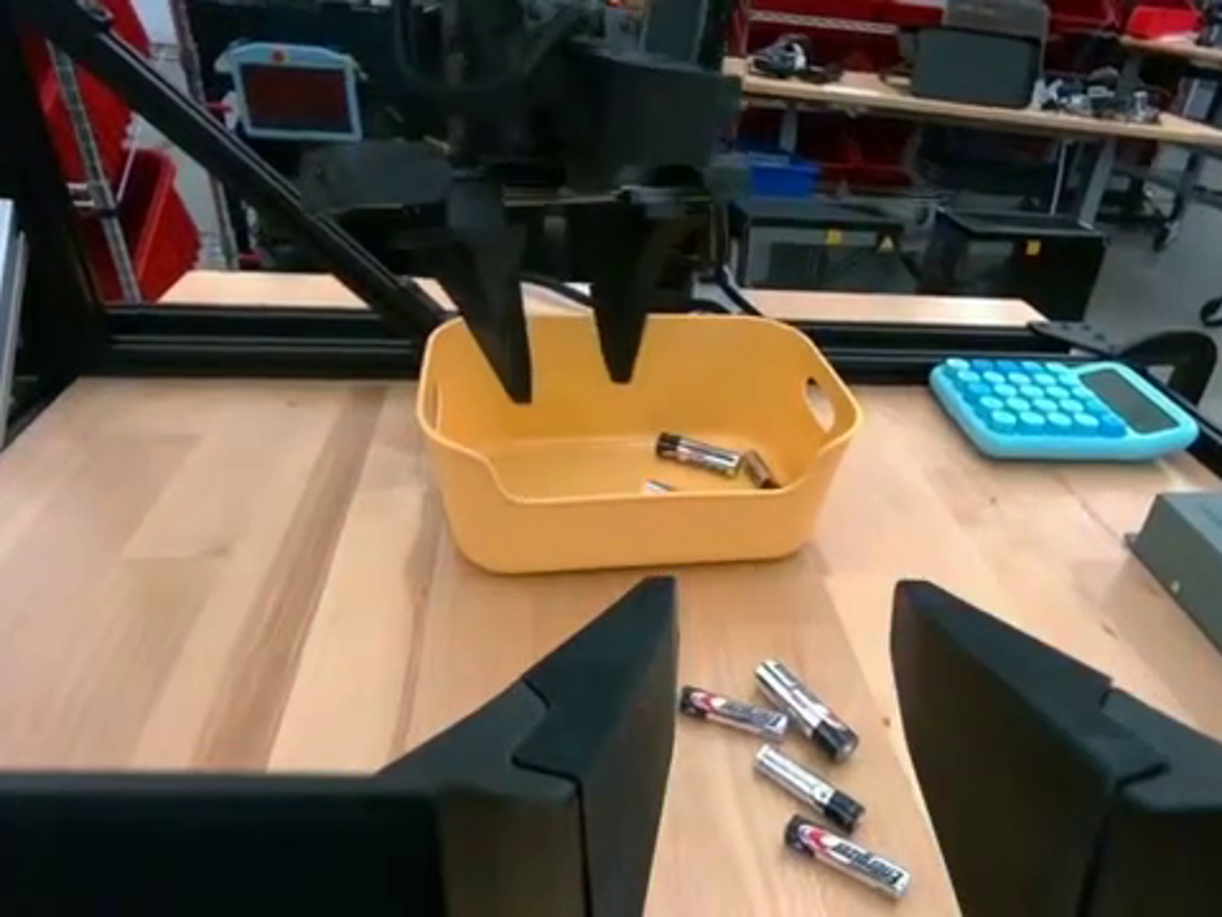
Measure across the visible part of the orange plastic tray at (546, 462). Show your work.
Physical span ≈ 19.5 cm
Edge pixels: (430, 449), (857, 427)
Span in the image = √((857 - 430)² + (449 - 427)²) = 428 px
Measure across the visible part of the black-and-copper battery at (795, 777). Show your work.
Physical span ≈ 4.1 cm
Edge pixels: (760, 753), (856, 820)
Span in the image = √((856 - 760)² + (820 - 753)²) = 117 px
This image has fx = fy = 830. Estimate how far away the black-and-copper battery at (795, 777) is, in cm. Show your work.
Distance from the camera = focal length · physical span / span in the image = 830 · 4.1 / 117 = 29.1 cm
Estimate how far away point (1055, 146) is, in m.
2.951
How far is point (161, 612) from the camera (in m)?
0.348
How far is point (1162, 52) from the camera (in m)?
3.476
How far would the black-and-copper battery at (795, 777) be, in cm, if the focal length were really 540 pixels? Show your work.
Distance from the camera = focal length · physical span / span in the image = 540 · 4.1 / 117 = 18.9 cm
